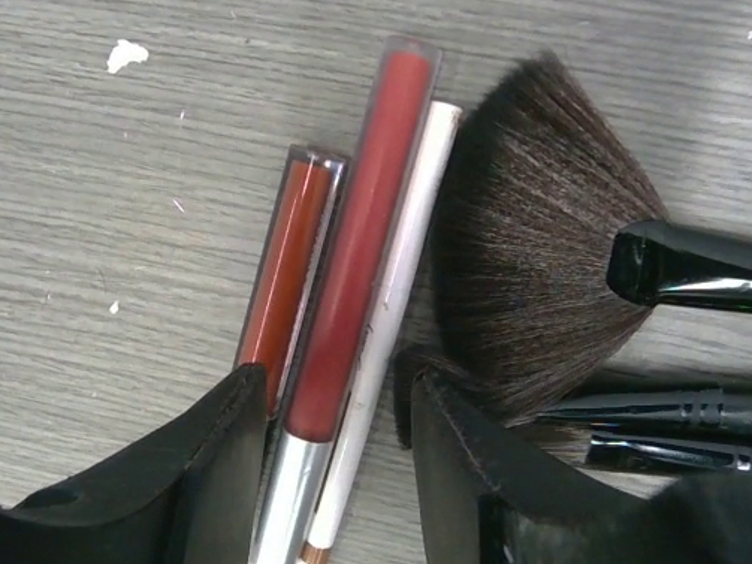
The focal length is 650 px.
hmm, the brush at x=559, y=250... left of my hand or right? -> right
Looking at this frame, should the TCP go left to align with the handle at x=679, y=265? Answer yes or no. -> no
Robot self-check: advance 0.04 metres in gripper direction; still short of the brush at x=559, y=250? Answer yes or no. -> no
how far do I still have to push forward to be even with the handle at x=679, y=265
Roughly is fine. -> 1 centimetre
